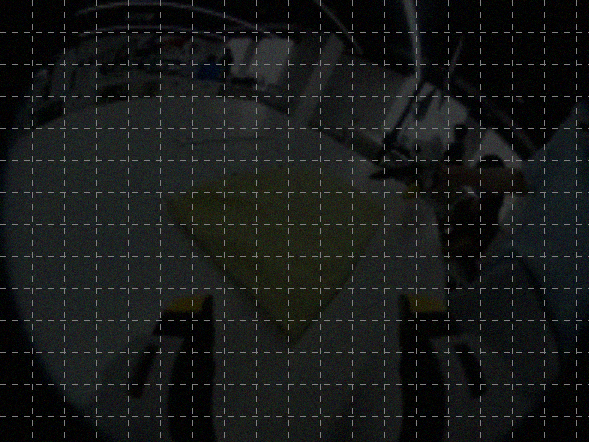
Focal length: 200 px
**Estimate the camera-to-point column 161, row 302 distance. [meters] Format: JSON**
{"value_m": 0.113}

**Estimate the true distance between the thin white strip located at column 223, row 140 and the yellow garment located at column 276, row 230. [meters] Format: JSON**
{"value_m": 0.295}

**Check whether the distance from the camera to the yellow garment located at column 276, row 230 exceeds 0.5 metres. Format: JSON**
{"value": false}

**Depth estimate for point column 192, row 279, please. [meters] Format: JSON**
{"value_m": 0.143}

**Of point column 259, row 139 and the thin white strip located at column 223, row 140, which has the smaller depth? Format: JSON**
{"value": "thin white strip located at column 223, row 140"}

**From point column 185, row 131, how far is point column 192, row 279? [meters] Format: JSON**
{"value_m": 0.382}

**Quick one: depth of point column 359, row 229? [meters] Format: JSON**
{"value_m": 0.310}

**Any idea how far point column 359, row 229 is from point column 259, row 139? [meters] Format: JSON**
{"value_m": 0.356}

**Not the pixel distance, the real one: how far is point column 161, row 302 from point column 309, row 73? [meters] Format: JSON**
{"value_m": 4.367}

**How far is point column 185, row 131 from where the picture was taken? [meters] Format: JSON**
{"value_m": 0.362}

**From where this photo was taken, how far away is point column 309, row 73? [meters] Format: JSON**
{"value_m": 3.251}

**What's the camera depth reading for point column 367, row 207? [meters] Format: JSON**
{"value_m": 0.393}

